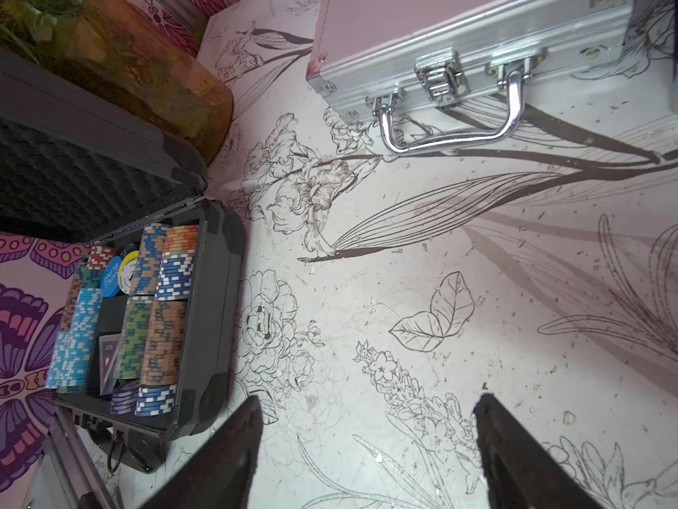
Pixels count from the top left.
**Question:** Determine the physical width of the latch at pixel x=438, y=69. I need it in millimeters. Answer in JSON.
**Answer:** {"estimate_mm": 28}

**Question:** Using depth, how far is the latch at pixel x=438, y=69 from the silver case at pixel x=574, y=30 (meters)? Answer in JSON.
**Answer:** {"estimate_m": 0.077}

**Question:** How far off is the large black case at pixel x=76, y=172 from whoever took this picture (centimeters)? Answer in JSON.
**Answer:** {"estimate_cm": 29.2}

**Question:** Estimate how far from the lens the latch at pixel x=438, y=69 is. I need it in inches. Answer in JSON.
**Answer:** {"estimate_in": 7.7}

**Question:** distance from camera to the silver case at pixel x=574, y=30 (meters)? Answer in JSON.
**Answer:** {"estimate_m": 0.162}

